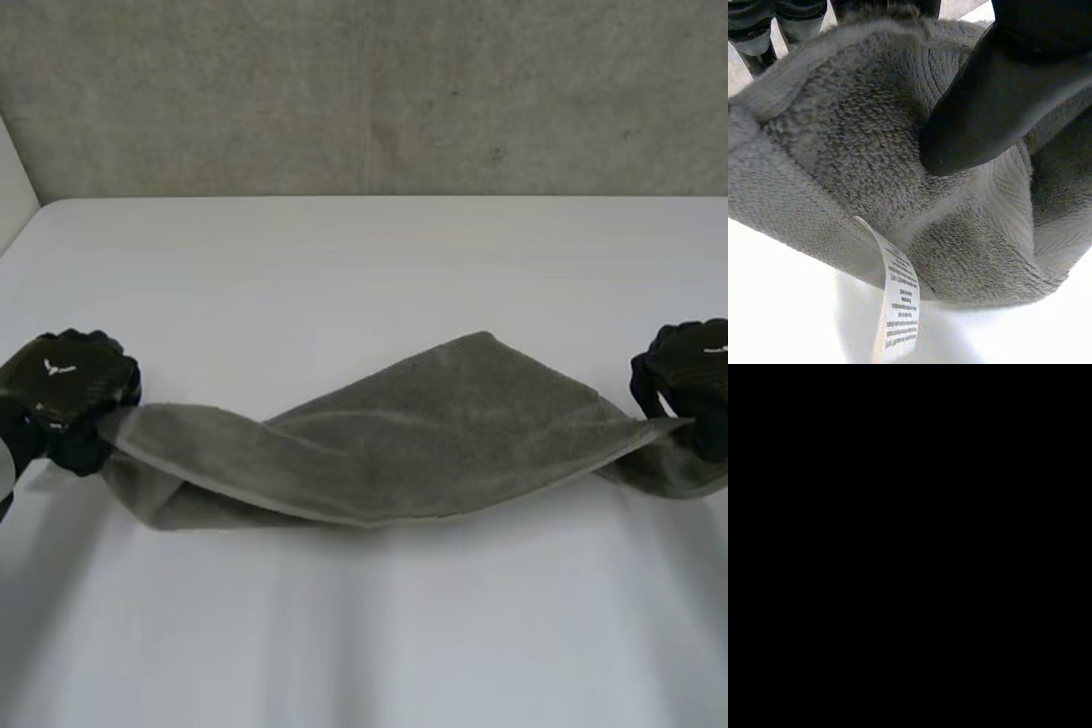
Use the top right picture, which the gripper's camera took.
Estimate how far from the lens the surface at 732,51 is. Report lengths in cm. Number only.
57.4

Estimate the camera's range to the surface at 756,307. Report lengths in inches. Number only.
11.2

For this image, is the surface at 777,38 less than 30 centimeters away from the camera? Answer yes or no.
No.

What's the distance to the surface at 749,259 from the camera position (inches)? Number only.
12.9

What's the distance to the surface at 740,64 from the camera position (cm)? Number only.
58.7

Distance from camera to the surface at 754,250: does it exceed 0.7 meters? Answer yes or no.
No.

